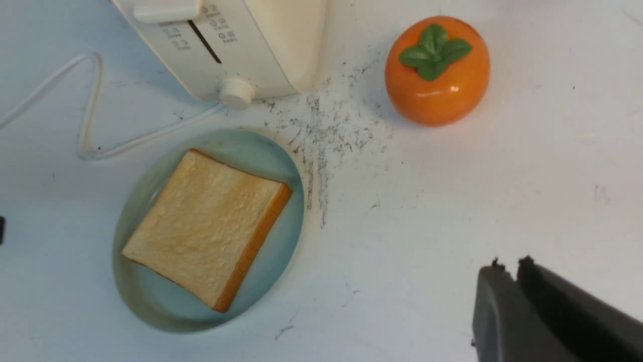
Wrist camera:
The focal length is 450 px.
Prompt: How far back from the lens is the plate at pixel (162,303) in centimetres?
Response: 40.1 cm.

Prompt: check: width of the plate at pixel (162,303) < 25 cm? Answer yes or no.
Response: Yes.

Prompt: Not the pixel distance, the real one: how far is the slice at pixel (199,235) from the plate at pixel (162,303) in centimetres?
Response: 6.8 cm.

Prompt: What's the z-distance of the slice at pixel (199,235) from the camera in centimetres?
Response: 40.1 cm.

